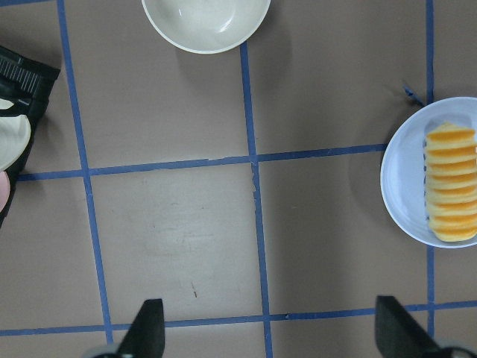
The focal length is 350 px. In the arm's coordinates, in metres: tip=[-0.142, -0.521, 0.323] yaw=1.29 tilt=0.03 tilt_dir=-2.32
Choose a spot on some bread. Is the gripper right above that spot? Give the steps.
Bread: pixel (449, 151)
Spot straight below the gripper: (257, 197)
Error right in the picture ~ 0.243 m
Error up in the picture ~ 0.061 m
Picture right, in the arm's axes = (cos(yaw), sin(yaw)) = (cos(1.29), sin(1.29)) = (0.277, 0.961)
Picture up, in the arm's axes = (-sin(yaw), cos(yaw)) = (-0.961, 0.277)
Move = error right * picture right + error up * picture up = 0.243 * (0.277, 0.961) + 0.061 * (-0.961, 0.277) = (0.009, 0.250) m
New position = tip + move = (-0.142, -0.521) + (0.009, 0.250) = (-0.133, -0.271) m
Distance to move = sqrt(0.009**2 + 0.250**2) = 0.250 m
Lined up (within 0.02 m)? 0.250 >= 0.02, so no
